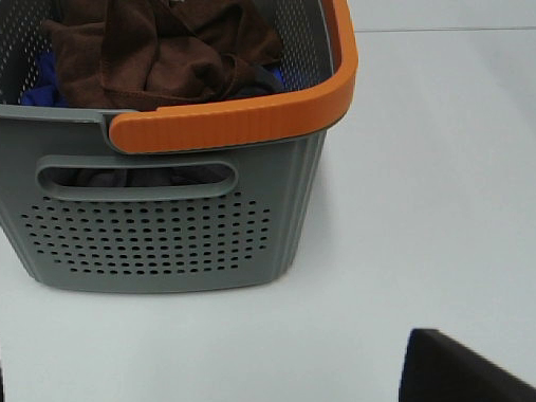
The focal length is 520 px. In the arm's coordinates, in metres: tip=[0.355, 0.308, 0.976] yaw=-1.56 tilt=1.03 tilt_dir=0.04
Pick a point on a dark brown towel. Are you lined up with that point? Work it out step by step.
Dark brown towel: at (167, 48)
Going straight down, the gripper lands: below the image
Gap right in the image ~ -0.032 m
Gap up in the image ~ 0.355 m
Image right, in the arm's axes = (cos(yaw), sin(yaw)) = (cos(-1.56), sin(-1.56)) = (0.011, -1.000)
Image up, in the arm's axes = (-sin(yaw), cos(yaw)) = (1.000, 0.011)
Move = gap right * image right + gap up * image up = -0.032 * (0.011, -1.000) + 0.355 * (1.000, 0.011) = (0.355, 0.036) m
Target = tip + move = (0.355, 0.308) + (0.355, 0.036) = (0.710, 0.344) m
Distance to move = sqrt(0.355**2 + 0.036**2) = 0.357 m
Lined up (within 0.02 m)? 0.357 >= 0.02, so no
